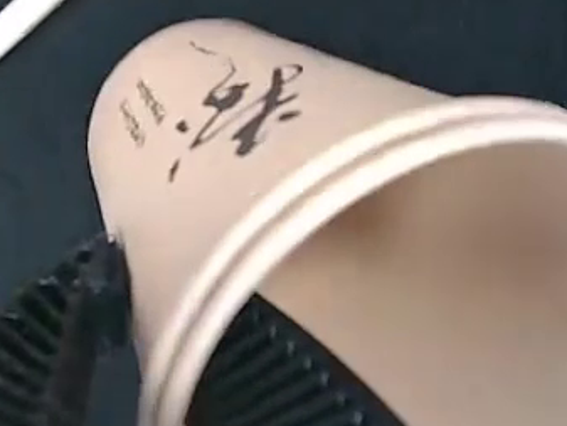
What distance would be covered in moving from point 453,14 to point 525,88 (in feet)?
0.088

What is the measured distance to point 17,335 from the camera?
10.4 cm

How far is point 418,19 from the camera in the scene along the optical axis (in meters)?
0.173

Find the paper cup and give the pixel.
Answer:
(330, 219)

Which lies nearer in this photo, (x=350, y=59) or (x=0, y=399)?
(x=0, y=399)

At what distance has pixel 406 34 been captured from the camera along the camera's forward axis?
174mm

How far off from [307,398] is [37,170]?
100 mm

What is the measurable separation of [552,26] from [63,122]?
0.113 meters

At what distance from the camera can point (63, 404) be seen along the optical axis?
99 mm

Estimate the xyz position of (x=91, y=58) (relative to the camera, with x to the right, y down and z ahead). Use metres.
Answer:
(-0.042, -0.034, 0.162)

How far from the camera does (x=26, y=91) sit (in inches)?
6.40

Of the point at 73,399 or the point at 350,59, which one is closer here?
the point at 73,399

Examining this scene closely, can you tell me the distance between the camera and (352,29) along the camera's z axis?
17.1 cm

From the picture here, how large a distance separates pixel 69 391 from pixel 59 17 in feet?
0.287

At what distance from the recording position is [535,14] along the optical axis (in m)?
0.178

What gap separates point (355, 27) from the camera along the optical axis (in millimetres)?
171

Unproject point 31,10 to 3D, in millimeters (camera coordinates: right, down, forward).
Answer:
(-53, -42, 153)
